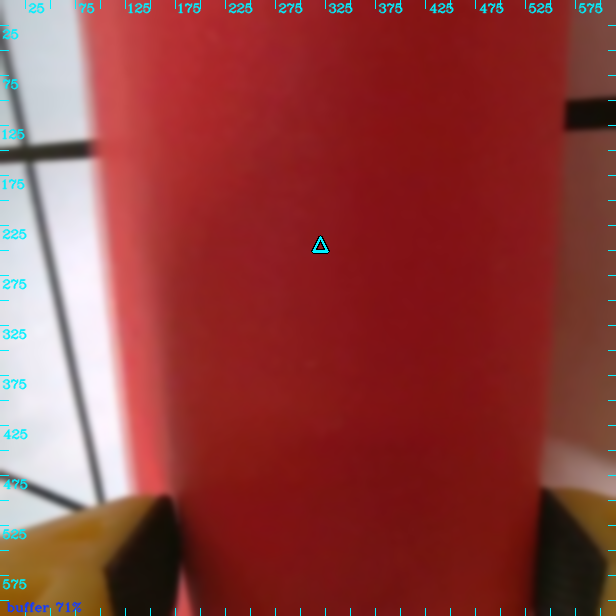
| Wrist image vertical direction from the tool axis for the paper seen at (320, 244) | Up. |
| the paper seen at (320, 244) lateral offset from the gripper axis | 0.4 cm left. |
